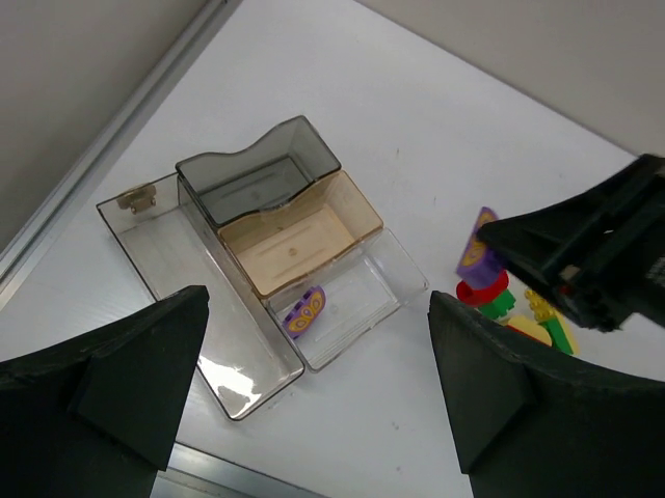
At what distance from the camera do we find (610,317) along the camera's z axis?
0.867 ft

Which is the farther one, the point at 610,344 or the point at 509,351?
the point at 610,344

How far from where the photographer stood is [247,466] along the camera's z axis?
1.222 ft

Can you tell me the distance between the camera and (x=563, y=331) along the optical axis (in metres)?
0.502

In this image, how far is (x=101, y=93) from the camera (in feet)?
1.497

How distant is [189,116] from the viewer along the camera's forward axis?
49.7 cm

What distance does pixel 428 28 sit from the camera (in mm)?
683

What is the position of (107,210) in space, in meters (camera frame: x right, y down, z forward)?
(-0.211, -0.040, 0.380)

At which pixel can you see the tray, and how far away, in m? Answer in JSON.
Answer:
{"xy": [157, 222], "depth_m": 0.433}

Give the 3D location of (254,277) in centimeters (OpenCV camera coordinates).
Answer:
(-8.5, 2.7, 44.2)

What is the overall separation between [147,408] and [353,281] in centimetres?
38.0

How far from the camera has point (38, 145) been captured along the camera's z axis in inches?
15.62

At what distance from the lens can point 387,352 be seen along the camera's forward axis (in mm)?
456

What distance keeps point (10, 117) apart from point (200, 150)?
0.180 m

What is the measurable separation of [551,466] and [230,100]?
0.540 metres

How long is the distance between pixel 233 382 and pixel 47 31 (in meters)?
0.355

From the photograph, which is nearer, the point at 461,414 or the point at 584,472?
the point at 584,472

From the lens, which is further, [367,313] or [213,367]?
[367,313]
